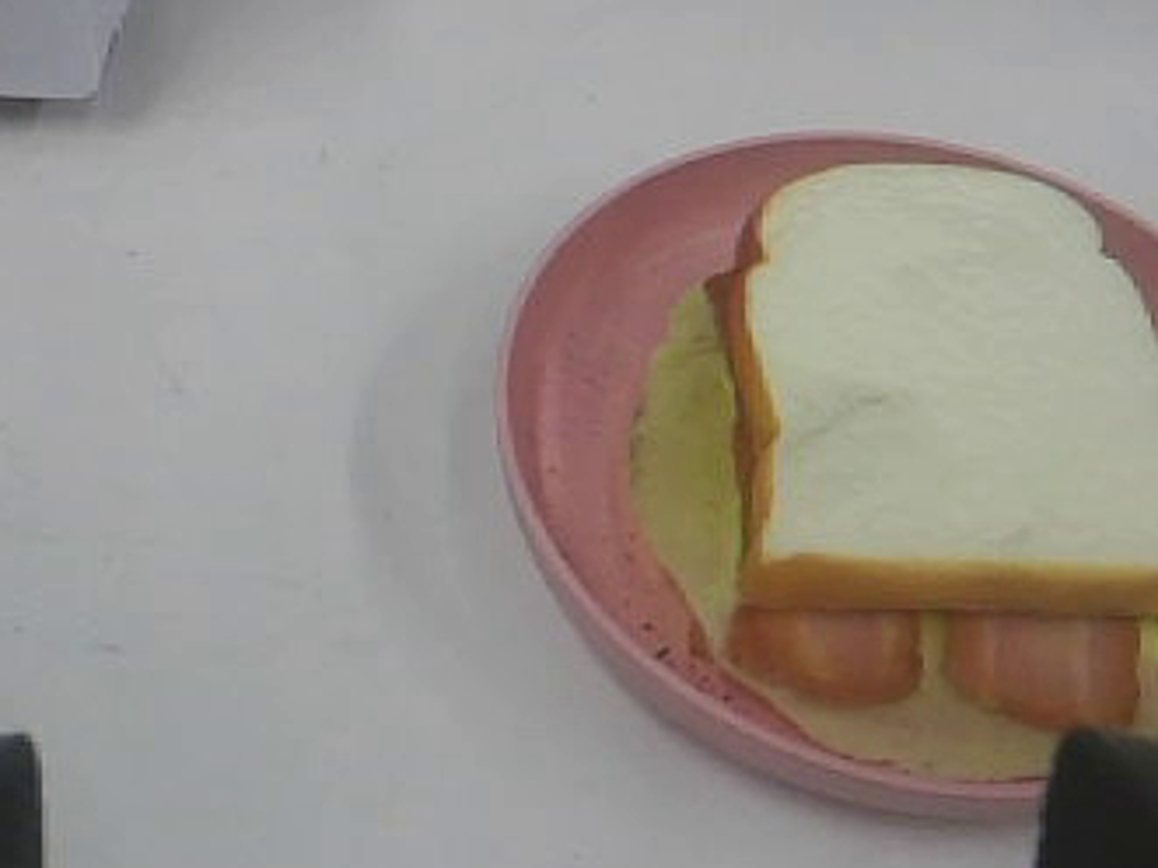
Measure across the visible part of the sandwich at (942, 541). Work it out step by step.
True span ≈ 15.9 cm
Opposite edges: (799, 179), (1034, 771)
Span in the image = √((1034 - 799)² + (771 - 179)²) = 637 px
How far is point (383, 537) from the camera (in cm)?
43.8
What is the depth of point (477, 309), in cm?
49.2
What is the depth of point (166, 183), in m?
0.52
